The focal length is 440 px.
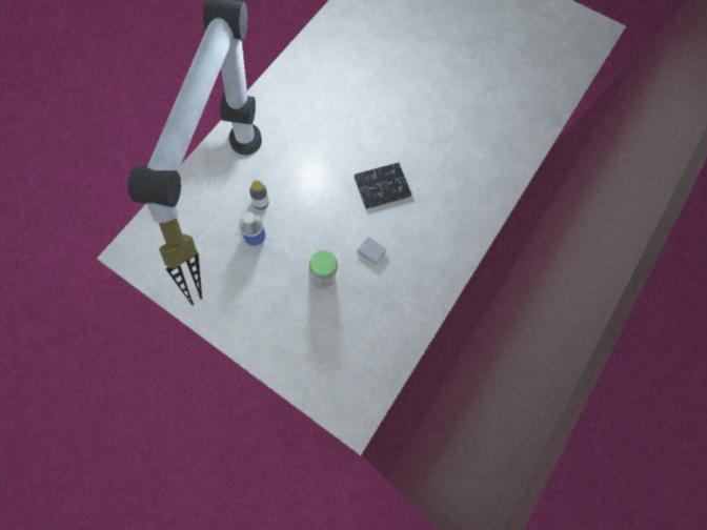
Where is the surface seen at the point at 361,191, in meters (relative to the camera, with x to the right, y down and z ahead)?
(0.020, -0.215, 1.300)

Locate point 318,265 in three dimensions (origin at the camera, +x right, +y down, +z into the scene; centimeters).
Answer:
(-9.1, 0.1, 110.3)

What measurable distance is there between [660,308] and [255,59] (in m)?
2.205

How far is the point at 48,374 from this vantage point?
1675mm

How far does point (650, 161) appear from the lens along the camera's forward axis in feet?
2.890

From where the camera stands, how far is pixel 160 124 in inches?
81.31

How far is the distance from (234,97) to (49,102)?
155.7cm

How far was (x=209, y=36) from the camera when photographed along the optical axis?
926 mm

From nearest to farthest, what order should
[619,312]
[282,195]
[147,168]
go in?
[619,312] → [147,168] → [282,195]

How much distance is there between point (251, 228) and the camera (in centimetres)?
113.7

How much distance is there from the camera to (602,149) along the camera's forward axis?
1276mm

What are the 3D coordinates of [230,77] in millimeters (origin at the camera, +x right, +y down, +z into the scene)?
(-306, -467, 1069)

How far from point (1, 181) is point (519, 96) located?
7.270 ft

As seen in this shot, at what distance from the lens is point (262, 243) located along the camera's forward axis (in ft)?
4.068

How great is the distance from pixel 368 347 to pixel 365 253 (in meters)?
0.257

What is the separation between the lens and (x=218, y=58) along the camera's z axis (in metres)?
0.933

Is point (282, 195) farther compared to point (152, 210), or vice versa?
point (282, 195)

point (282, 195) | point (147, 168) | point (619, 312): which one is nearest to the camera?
point (619, 312)

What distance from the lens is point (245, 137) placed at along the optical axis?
127.0 cm

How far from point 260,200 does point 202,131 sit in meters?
1.081

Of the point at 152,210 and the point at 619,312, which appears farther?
the point at 152,210

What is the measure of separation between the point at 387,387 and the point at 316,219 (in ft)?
1.673

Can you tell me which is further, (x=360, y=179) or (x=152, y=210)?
(x=360, y=179)
